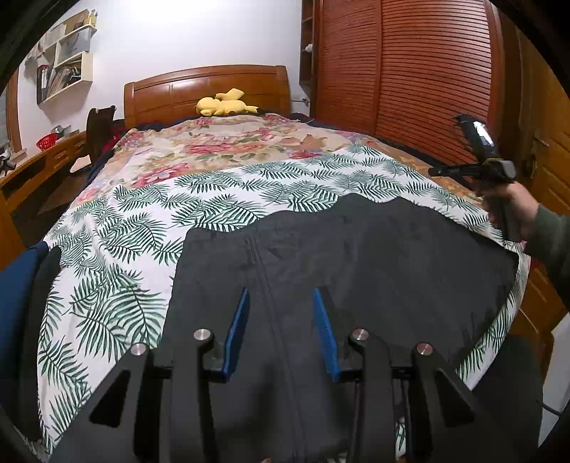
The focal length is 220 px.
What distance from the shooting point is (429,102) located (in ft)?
2.29

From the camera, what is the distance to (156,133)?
1.22 meters

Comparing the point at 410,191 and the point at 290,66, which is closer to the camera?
the point at 410,191

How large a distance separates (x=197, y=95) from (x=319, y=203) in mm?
1648

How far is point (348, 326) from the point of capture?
0.286 ft

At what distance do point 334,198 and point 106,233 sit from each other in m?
0.53

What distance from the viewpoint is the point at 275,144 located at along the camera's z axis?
3.018 feet

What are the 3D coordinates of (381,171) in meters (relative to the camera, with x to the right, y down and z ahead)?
(0.317, -0.212, 0.633)

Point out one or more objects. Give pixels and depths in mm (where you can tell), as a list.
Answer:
- large dark grey garment (356, 264)
- yellow plush toy (223, 103): 1436 mm
- slatted wooden wardrobe (410, 71): 709 mm
- desk (32, 167)
- wooden headboard (203, 89): 1432 mm

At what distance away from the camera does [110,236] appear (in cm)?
36.0

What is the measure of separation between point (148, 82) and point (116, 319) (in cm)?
196.4

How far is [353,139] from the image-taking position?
854mm

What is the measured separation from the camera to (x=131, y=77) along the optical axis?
1144 mm

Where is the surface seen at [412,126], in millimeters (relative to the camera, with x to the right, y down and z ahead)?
(644, -550, 855)

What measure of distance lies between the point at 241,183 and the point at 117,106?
1.75 m

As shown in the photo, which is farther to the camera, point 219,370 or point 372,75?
point 372,75

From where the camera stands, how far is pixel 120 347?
0.17 metres

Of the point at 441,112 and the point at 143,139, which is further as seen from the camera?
the point at 143,139
